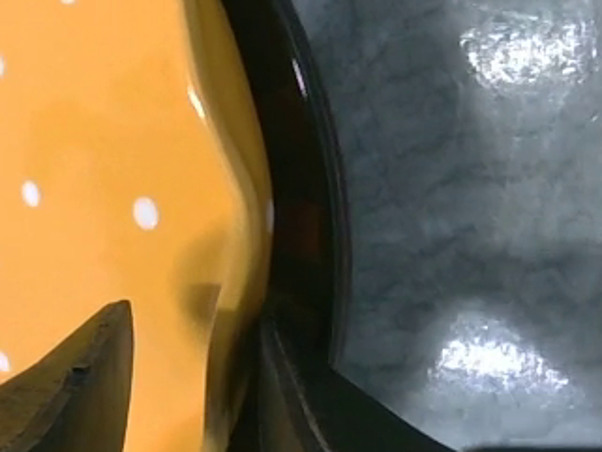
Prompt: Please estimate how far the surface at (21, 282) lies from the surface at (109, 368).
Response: around 8.0 cm

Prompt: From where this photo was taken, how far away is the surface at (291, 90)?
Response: around 13.3 cm

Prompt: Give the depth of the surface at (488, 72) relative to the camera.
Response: around 15.1 cm

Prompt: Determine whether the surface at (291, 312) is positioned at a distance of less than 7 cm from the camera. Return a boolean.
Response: false

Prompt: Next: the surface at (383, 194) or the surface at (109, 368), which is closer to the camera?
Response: the surface at (109, 368)

